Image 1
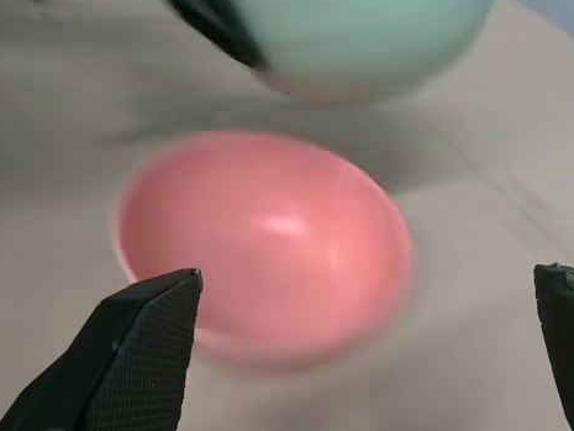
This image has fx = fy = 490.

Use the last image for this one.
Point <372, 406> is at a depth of 8.9 in.
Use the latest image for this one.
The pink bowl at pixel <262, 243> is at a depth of 11.0 in.
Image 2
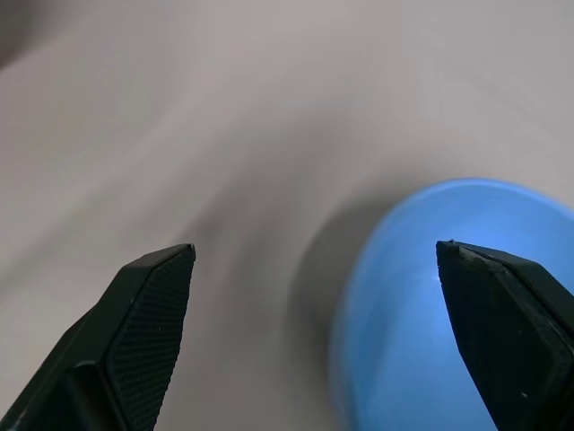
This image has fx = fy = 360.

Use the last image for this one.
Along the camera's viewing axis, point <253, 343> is 5.5 in out.
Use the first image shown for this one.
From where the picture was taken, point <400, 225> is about 10.5 in away.
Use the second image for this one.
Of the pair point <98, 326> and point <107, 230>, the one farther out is point <107, 230>.
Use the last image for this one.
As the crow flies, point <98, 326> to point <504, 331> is 3.0 in.
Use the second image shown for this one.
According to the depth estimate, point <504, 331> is 2.7 in from the camera.
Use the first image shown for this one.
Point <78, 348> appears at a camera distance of 2.7 in.
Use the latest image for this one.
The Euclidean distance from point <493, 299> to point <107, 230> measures 5.4 in.
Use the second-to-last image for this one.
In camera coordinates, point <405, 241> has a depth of 10.3 in.
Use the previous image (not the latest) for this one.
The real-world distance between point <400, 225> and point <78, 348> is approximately 8.6 in.
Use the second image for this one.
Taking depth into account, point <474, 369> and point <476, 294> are 0.7 in apart.
